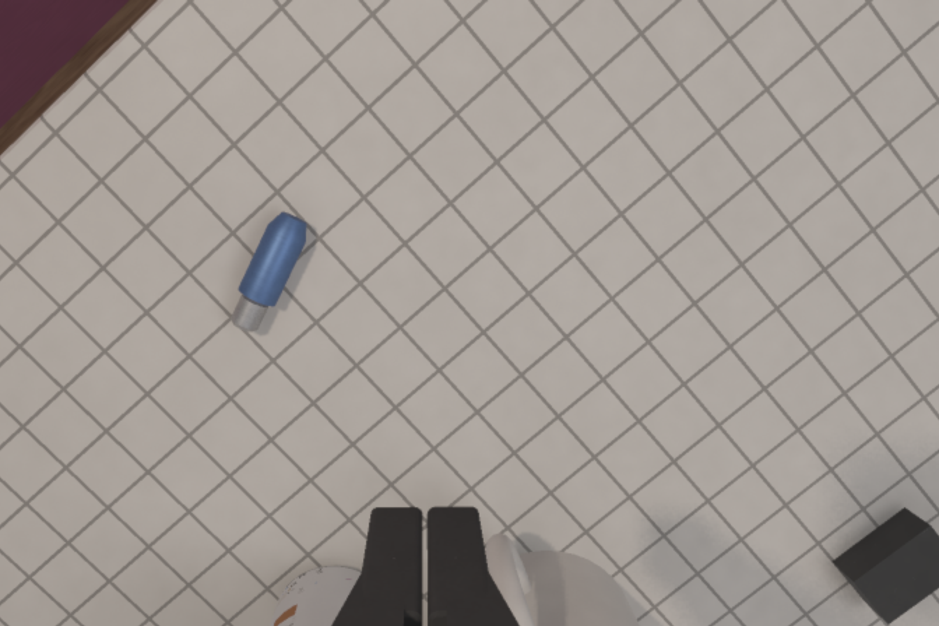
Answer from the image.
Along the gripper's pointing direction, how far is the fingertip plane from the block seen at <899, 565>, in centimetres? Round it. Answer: Something like 19 cm.
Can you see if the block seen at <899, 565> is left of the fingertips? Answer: no
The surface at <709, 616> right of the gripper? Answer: yes
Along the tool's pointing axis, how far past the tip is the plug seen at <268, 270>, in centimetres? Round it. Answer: 19 cm ahead.
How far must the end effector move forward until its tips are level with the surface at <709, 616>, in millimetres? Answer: About 213 mm.
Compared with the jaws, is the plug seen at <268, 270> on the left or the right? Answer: Easy: left.
